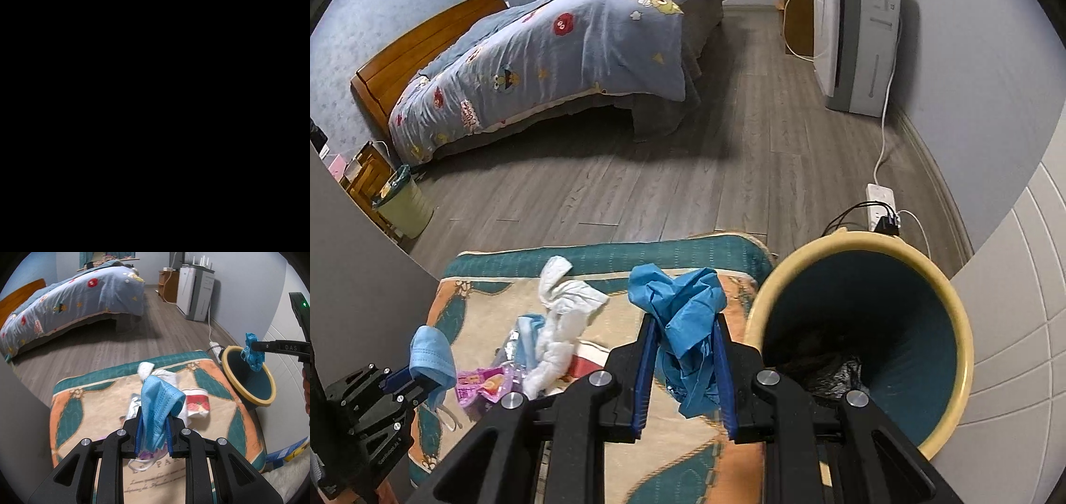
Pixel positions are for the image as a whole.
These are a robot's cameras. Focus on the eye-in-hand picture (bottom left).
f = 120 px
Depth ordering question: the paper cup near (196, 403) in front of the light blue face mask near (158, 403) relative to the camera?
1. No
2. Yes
1
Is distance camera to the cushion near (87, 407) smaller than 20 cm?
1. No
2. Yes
1
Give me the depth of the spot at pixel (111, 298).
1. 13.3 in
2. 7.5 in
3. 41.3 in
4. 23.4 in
4
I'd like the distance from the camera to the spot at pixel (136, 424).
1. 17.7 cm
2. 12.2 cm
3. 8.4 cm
3
